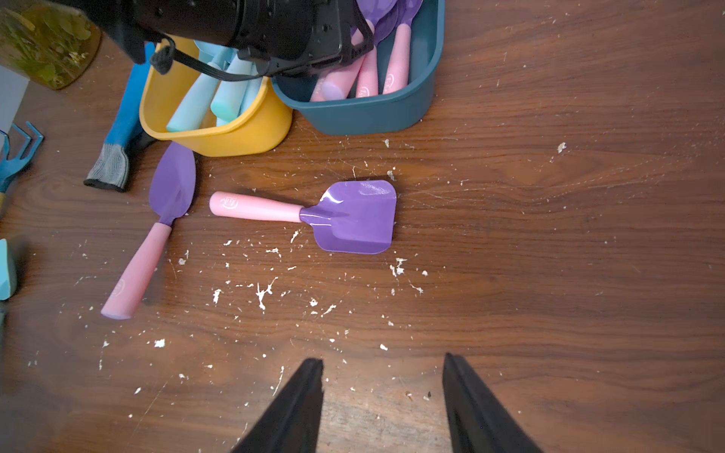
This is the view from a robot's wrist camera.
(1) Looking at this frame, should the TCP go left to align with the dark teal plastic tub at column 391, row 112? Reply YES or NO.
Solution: NO.
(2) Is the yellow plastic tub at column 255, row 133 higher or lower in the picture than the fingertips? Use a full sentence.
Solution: In the picture, the yellow plastic tub at column 255, row 133 appears higher than the fingertips.
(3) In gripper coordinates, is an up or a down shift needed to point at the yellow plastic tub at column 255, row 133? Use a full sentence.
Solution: In gripper coordinates, pointing straight at the yellow plastic tub at column 255, row 133 requires the gripper to move up.
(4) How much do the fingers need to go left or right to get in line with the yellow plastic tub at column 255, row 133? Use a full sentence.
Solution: The lateral offset of the yellow plastic tub at column 255, row 133 from the gripper fingertips is 13.0 cm left.
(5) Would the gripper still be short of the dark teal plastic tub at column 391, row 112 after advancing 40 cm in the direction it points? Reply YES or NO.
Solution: NO.
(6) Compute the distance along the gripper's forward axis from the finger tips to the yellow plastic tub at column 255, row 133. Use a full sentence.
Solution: The fingertips would come level with the yellow plastic tub at column 255, row 133 after a forward move of 22.2 cm.
